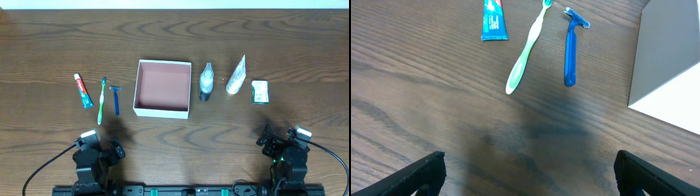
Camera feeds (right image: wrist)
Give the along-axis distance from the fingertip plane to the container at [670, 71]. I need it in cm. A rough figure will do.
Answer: Still 8 cm.
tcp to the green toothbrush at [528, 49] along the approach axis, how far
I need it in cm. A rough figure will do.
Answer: That'd be 16 cm.
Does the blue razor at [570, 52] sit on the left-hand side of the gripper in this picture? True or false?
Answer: False.
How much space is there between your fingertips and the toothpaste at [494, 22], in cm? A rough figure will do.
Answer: Close to 20 cm.
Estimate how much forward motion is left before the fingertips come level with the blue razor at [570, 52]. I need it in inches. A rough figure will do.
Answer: Close to 7 in.
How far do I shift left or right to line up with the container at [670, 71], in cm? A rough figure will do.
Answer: About 13 cm to the right, I think.
